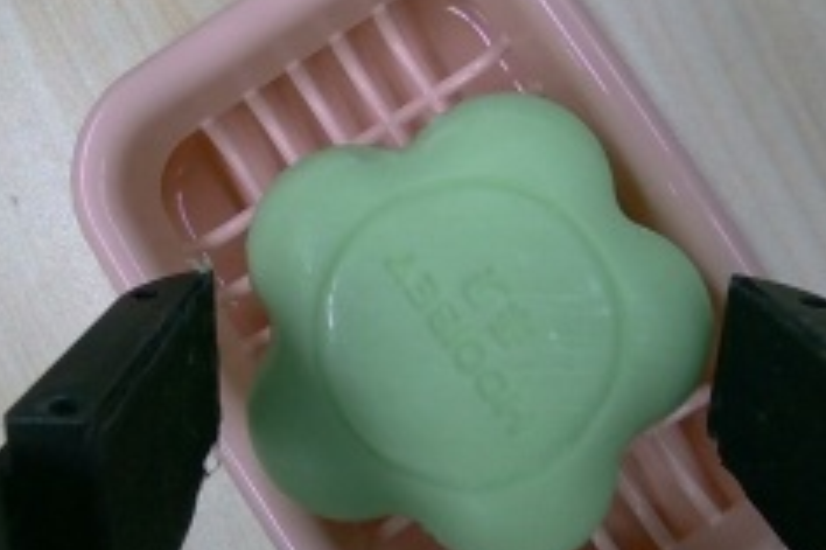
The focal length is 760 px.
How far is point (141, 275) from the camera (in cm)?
11.9
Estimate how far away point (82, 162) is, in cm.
12.1
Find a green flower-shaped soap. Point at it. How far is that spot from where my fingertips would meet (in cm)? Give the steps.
Where the fingertips would meet: at (451, 306), depth: about 11.2 cm
Green flower-shaped soap: at (491, 317), depth: about 9.7 cm
Ahead = object depth - fingertip depth = 9.7 - 11.2 = -1.5 cm
Right of the fingertips: about 0.4 cm
Down from the fingertips: about 0.0 cm
Straight-line distance = sqrt(ahead^2 + right^2 + down^2) = sqrt((-1.5)^2 + 0.4^2 + 0.0^2) = 1.6 cm
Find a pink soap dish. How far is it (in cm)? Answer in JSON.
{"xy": [425, 15], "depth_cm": 12.4}
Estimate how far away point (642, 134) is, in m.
0.12
